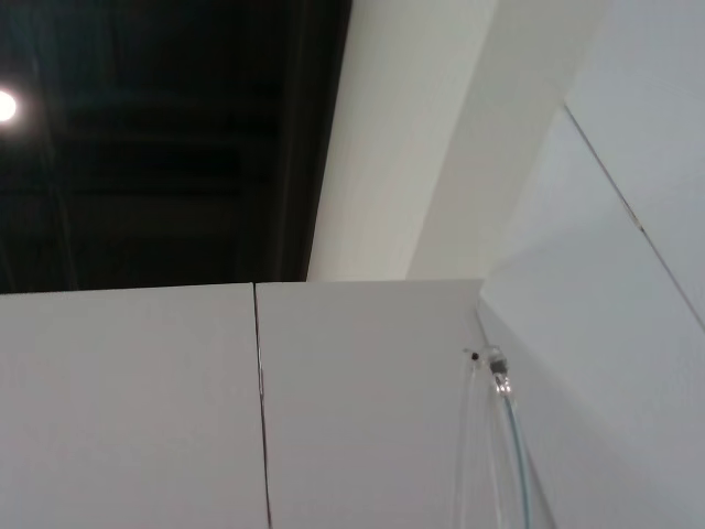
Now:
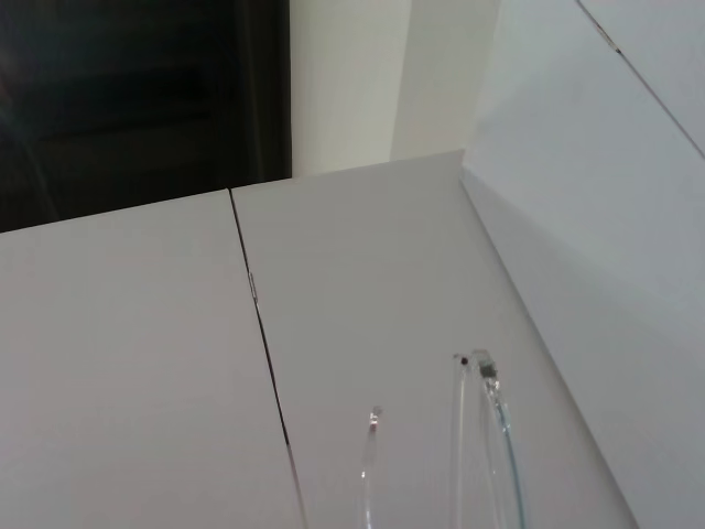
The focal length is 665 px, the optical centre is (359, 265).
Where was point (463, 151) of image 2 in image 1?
[482, 281]
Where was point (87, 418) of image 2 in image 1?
[75, 494]
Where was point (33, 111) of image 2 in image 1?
[73, 165]
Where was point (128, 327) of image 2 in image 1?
[132, 406]
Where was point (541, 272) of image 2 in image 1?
[543, 418]
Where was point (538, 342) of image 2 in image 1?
[532, 487]
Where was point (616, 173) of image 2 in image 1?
[627, 340]
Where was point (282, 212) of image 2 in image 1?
[300, 313]
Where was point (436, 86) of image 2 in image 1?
[463, 212]
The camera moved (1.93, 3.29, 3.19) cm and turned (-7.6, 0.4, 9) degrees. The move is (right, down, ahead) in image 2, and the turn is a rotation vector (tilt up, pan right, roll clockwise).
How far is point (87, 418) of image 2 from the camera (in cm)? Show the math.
In image 1: (75, 494)
Lens distortion: small
Corrected for the turn = (75, 494) rotated by (7.6, -0.4, -9) degrees = (112, 440)
Disparity in x = 112 - 87 = 25 px
Pixels from centre = 112 - 359 = -247 px
Depth = (focal length * move right - pixels from centre * move ahead) / disparity = (665 * 1.93 - (-247) * 3.19) / 25 = (1283.45 - (-787.93)) / 25 = 2071.38 / 25 = 82.9 cm
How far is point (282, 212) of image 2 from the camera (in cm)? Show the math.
In image 1: (300, 313)
Lens distortion: small
Corrected for the turn = (300, 313) rotated by (7.6, -0.4, -9) degrees = (297, 234)
Disparity in y = 234 - 212 = 22 px
Pixels from centre = 234 - 265 = -31 px
Depth = (focal length * move down - pixels from centre * move ahead) / disparity = (665 * 3.29 - (-31) * 3.19) / 22 = (2187.85 - (-98.89)) / 22 = 2286.74 / 22 = 103.9 cm
